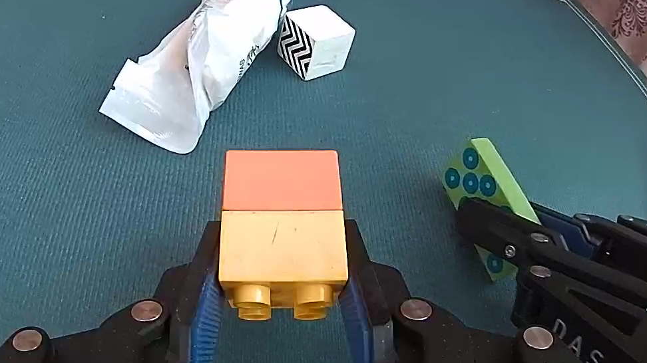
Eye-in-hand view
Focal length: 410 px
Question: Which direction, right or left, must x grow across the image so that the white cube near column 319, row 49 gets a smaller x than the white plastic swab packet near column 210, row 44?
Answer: left

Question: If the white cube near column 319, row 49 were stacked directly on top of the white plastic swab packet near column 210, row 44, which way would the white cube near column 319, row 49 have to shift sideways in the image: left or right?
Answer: left

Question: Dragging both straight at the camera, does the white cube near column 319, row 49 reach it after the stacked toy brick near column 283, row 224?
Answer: yes

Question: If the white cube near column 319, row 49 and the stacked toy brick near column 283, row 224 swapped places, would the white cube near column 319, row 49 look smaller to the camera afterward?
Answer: no

